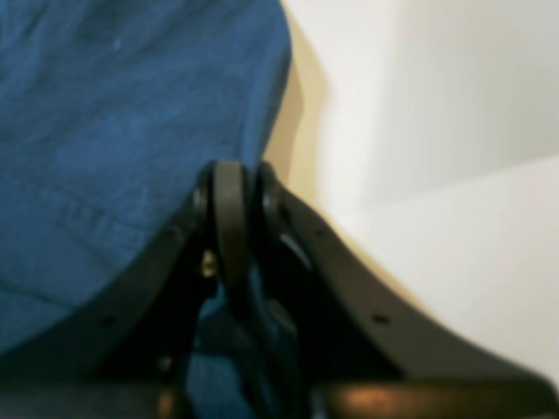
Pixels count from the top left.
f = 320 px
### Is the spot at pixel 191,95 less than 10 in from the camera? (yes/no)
Yes

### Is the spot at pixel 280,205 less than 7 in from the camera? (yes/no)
Yes

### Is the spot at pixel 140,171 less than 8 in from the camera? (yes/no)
Yes

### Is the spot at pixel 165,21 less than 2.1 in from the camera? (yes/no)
No

